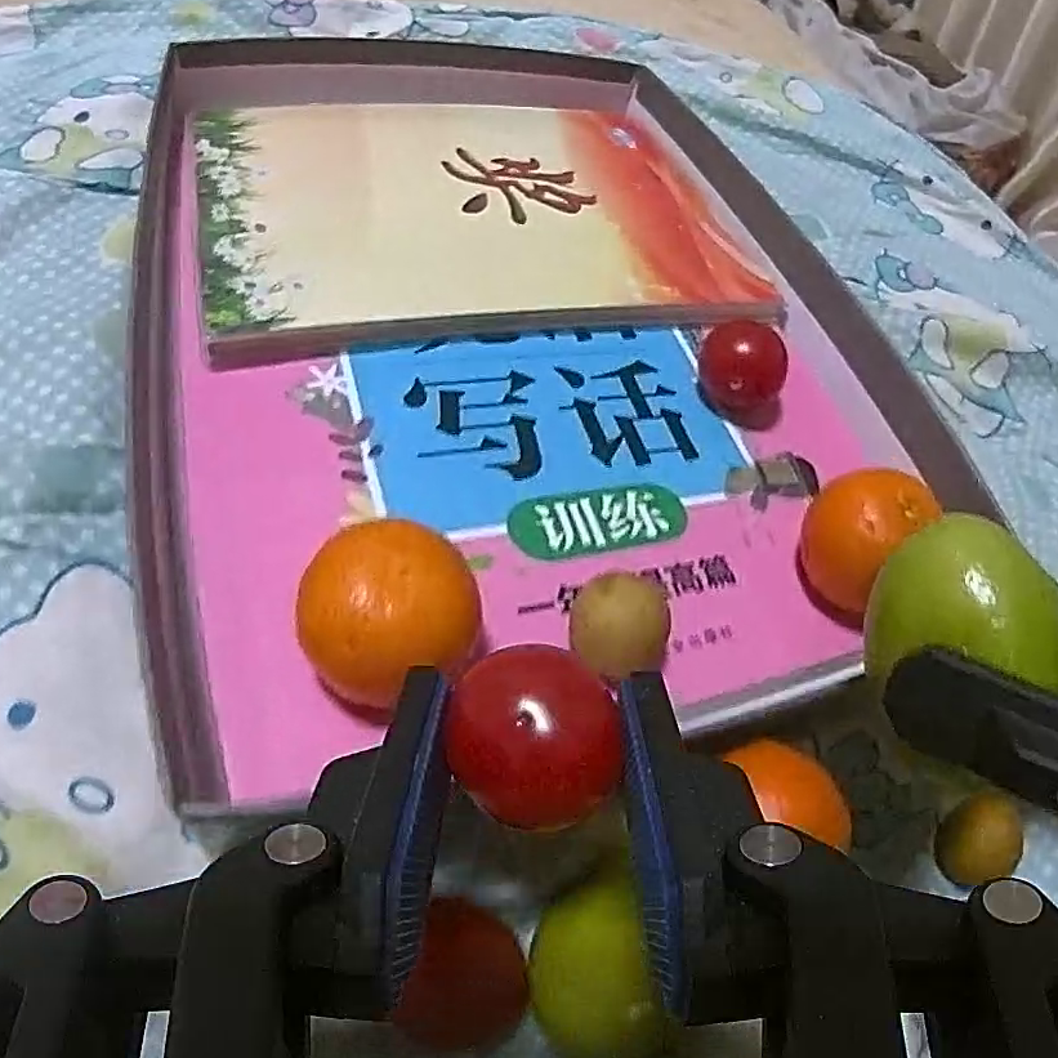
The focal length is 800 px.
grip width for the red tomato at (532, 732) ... 2.6 centimeters
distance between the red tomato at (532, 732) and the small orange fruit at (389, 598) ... 5.5 centimeters
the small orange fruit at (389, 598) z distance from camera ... 14.8 centimeters
